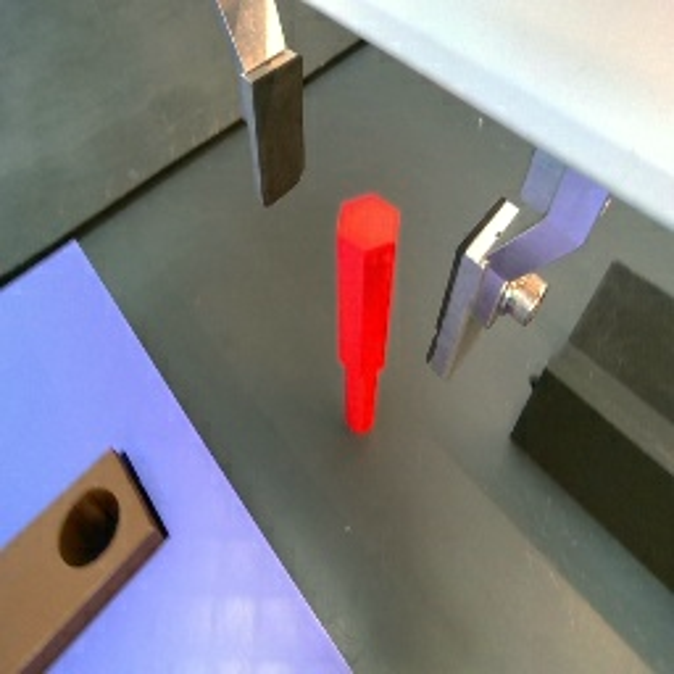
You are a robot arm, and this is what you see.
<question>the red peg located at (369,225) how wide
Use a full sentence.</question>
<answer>Edge to edge, the red peg located at (369,225) spans 1.9 cm.</answer>
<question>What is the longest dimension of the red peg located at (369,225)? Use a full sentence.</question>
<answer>The length of the red peg located at (369,225) is about 9.6 cm.</answer>
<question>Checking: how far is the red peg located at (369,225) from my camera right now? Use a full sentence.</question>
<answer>The red peg located at (369,225) lies at roughly 13.7 cm from the camera.</answer>
